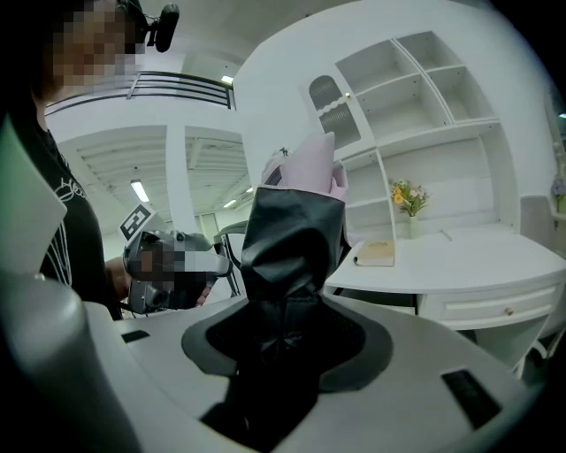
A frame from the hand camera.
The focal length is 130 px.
distance camera to pixel <173, 273>:
15.0 cm.
3D dist pixel <355, 126> to pixel <263, 160>:
114.4 cm.
pixel <165, 259> vs pixel <257, 177> nearer:
Pixel <165, 259>.
pixel <238, 170> or pixel <263, 160> nearer camera:
Pixel <263, 160>.
